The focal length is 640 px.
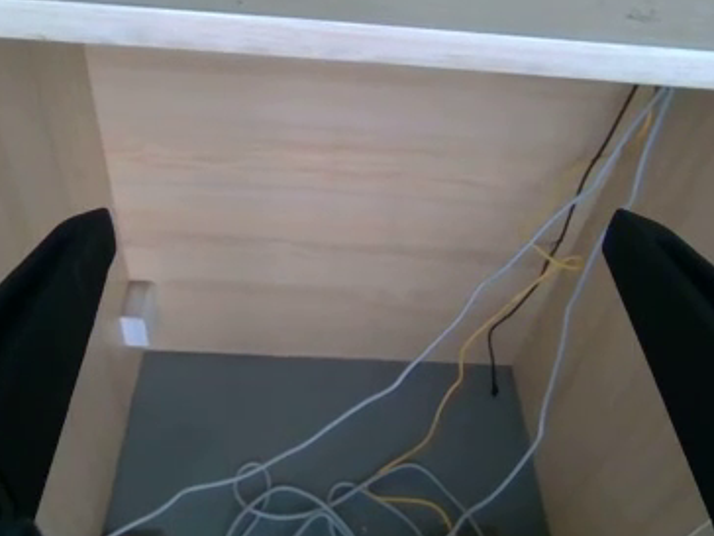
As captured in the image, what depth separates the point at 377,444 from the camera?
1.216m

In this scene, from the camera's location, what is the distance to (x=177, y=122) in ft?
2.965

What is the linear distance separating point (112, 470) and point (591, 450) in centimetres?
78.8

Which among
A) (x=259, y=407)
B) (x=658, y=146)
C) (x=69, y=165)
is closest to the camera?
(x=69, y=165)

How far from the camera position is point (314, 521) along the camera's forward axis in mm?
1127

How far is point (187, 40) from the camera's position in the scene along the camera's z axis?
0.264 m

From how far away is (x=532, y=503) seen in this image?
3.923ft

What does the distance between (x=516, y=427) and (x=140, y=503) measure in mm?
702

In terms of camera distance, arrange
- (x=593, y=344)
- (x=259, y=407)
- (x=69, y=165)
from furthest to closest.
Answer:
1. (x=259, y=407)
2. (x=593, y=344)
3. (x=69, y=165)

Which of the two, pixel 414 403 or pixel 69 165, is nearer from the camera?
pixel 69 165

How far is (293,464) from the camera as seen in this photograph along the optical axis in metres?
1.178

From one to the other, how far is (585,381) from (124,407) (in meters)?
0.786

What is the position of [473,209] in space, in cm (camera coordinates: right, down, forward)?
(18.5, -9.3, 105.1)

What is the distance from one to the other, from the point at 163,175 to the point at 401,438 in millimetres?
645

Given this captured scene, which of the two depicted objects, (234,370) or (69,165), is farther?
(234,370)

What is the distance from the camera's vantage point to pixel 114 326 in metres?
1.035

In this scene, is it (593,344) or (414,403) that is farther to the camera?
(414,403)

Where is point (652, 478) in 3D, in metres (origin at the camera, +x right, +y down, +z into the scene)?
(0.394, 0.281, 0.904)

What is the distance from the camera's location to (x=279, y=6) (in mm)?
261

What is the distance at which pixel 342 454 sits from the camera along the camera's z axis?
1198 millimetres

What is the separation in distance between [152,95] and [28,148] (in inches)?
9.69

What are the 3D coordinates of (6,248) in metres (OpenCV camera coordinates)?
(-0.347, -0.019, 0.626)

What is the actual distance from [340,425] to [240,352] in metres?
0.249
